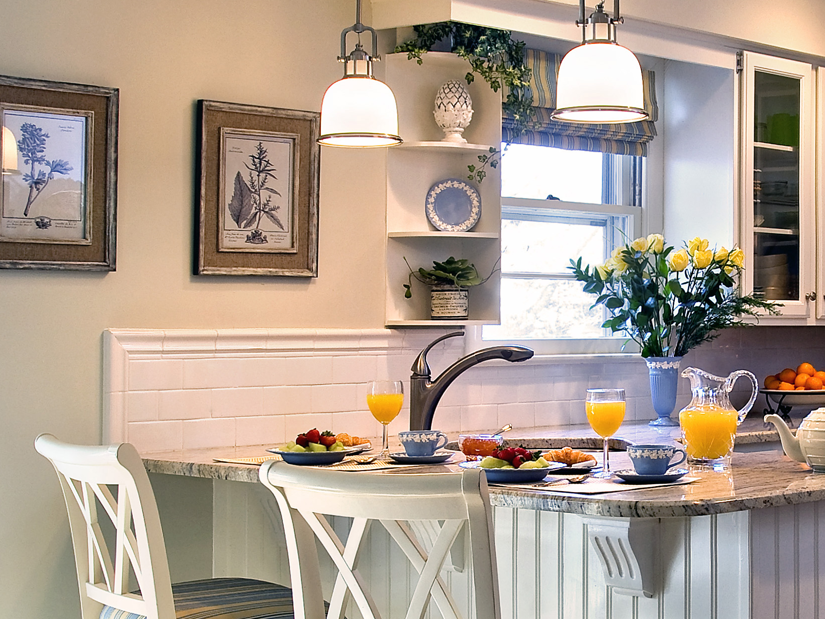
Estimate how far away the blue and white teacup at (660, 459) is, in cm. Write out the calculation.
Edge pixels: (630, 456), (685, 456)
Real span ≈ 11.0 cm
Apparent span = 685 − 630 = 55 px
Focal length ≈ 1510 px
Distance from the camera = focal length × real span ÷ apparent span = 1510 × 11.0 ÷ 55 = 302.0 cm
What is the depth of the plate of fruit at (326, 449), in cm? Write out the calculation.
Edge pixels: (269, 449), (369, 449)
Real span ≈ 22.8 cm
Apparent span = 369 − 269 = 100 px
Distance from the camera = focal length × real span ÷ apparent span = 1510 × 22.8 ÷ 100 = 344.3 cm
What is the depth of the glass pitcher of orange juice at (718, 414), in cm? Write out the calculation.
Edge pixels: (717, 375), (717, 470)
Real span ≈ 20.0 cm
Apparent span = 470 − 375 = 95 px
Distance from the camera = focal length × real span ÷ apparent span = 1510 × 20.0 ÷ 95 = 317.9 cm
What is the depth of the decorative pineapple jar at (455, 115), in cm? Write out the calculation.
Edge pixels: (455, 78), (454, 144)
Real span ≈ 19.0 cm
Apparent span = √((455 − 454)² + (144 − 78)²) = 66 px
Distance from the camera = focal length × real span ÷ apparent span = 1510 × 19.0 ÷ 66 = 434.7 cm
